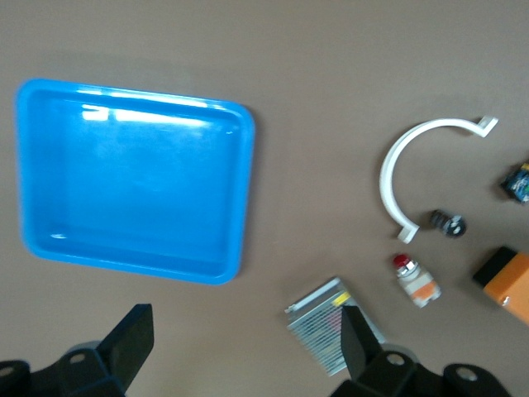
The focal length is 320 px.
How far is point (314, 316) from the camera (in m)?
0.476
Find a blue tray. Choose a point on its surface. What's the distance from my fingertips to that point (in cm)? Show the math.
Where the fingertips would meet: at (247, 323), depth ≈ 16.4 cm
Blue tray: at (135, 177), depth ≈ 48.0 cm
Forward = object depth - fingertip depth = 48.0 - 16.4 = 31.6 cm
Right of the fingertips ≈ -18.8 cm
Down from the fingertips ≈ -9.9 cm
Straight-line distance = sqrt(forward^2 + right^2 + down^2) = sqrt(31.6^2 + (-18.8)^2 + (-9.9)^2) = 38.1 cm
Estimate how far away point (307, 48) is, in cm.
42.9
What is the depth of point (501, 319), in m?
0.500
